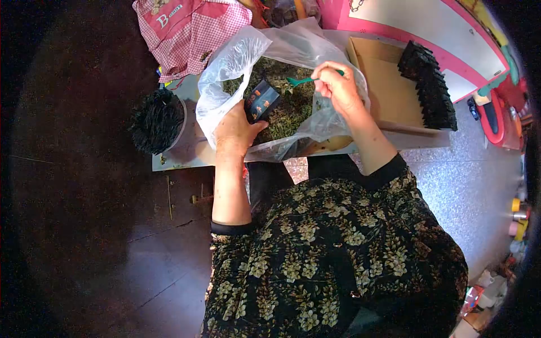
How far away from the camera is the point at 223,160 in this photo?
0.28m

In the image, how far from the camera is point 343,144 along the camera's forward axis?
0.43m

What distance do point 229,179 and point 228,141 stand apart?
64 millimetres

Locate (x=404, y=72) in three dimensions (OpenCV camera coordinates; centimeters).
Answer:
(44.8, -32.8, 40.4)

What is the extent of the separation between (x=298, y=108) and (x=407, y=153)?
3.220 ft

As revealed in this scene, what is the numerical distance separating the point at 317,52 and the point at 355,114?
19.0 centimetres

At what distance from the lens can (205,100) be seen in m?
0.28

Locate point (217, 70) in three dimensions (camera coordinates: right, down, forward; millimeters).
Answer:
(-93, -157, 238)

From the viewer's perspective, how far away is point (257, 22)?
0.49m

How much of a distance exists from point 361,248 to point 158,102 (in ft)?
1.68

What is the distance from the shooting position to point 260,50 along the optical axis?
0.782ft

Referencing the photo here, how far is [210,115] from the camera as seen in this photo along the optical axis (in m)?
0.30

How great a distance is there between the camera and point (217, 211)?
0.982 ft

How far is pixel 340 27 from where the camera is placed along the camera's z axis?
44.9cm

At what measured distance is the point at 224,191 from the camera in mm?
290

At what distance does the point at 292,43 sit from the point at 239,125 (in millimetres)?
272

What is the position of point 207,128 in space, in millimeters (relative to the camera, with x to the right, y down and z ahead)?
(-130, -75, 308)

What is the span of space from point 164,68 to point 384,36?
0.89 m
